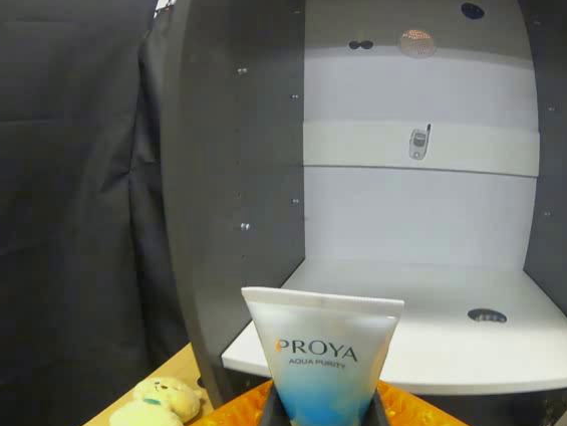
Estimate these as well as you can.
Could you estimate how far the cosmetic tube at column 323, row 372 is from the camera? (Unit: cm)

9.7 cm.

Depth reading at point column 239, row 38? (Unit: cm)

26.2 cm.

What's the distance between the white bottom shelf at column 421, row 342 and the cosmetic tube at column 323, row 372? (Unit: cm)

19.1 cm.

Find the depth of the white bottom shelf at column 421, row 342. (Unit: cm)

24.3 cm.

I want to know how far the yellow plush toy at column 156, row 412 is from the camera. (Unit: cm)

34.7 cm.

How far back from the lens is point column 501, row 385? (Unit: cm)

16.8 cm.

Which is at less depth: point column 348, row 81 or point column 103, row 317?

Point column 348, row 81.

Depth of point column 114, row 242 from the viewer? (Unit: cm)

83.3 cm.

